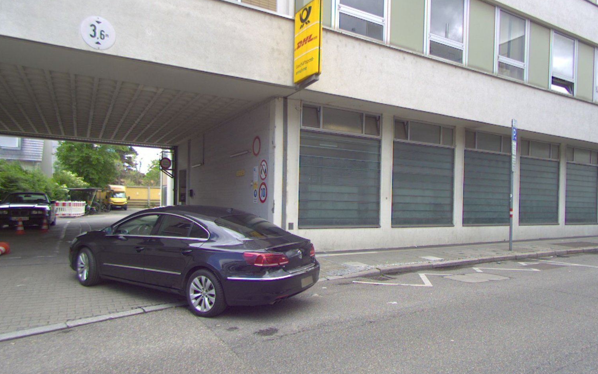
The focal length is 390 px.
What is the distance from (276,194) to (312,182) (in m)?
1.30

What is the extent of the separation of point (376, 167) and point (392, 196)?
1.08 metres

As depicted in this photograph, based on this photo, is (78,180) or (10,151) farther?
(10,151)

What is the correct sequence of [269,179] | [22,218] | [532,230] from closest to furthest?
[269,179]
[22,218]
[532,230]

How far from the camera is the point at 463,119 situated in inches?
518

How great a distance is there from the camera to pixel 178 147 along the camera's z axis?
1990 centimetres

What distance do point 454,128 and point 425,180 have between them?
222cm

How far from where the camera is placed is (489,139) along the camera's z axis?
49.5 feet

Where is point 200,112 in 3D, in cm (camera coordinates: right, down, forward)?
(-334, -240, 1327)

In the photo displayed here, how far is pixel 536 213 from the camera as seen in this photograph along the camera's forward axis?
16.8m

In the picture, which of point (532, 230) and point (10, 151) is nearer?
point (532, 230)

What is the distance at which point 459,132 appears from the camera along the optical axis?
14.1 metres

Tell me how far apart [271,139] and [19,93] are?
289 inches

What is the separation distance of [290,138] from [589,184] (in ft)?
53.4

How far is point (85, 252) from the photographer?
652cm

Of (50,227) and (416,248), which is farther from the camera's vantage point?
(50,227)

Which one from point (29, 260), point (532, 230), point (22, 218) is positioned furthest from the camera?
point (532, 230)

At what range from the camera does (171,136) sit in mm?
18145

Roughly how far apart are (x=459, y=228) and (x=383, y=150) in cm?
439

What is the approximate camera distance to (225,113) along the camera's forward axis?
43.2 ft

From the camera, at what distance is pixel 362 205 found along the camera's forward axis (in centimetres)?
1200

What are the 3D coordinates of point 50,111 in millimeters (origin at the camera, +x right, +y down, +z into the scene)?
(-8425, -2451, 13269)

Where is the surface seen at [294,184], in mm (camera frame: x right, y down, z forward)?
(-130, -70, 10660)
